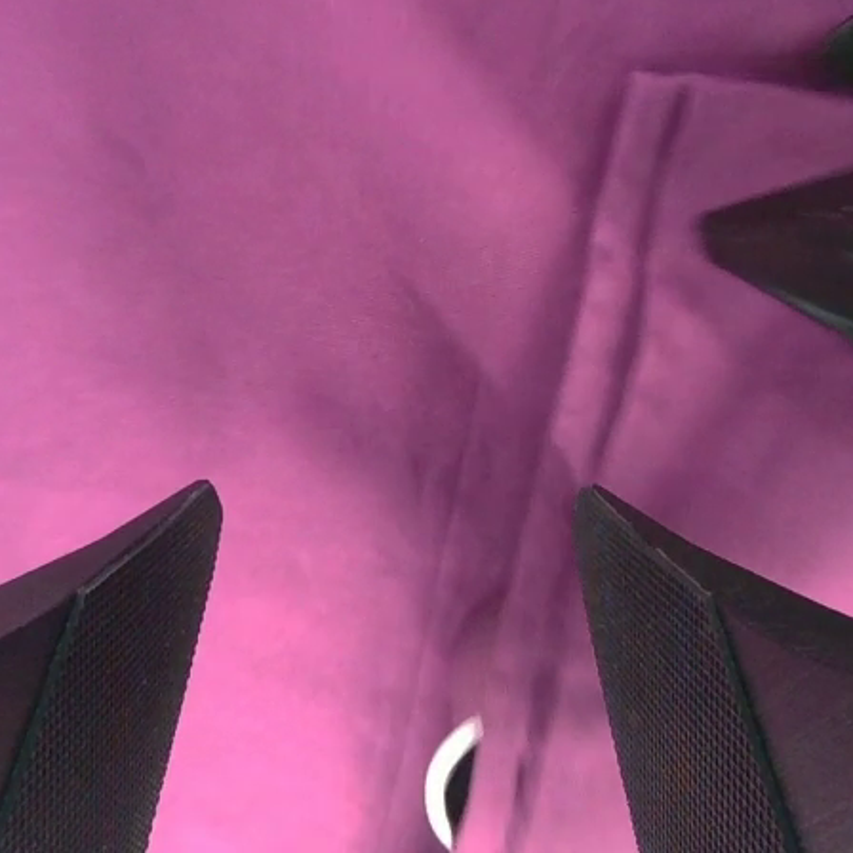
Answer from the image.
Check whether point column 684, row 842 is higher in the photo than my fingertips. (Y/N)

N

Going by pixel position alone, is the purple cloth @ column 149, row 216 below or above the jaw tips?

above

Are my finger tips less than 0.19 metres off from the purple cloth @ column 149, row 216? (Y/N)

Y

